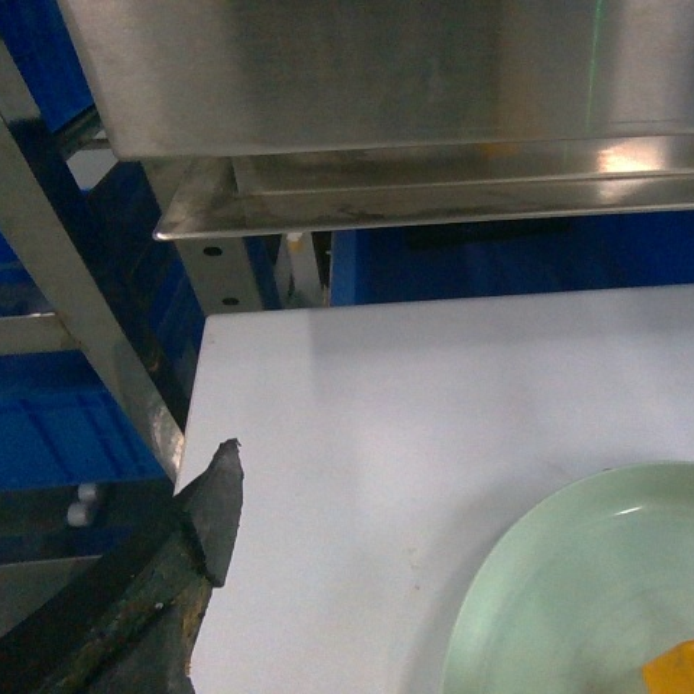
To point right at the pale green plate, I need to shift 6.2 centimetres right and 11.3 centimetres down.
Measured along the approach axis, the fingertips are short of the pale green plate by 7.5 centimetres.
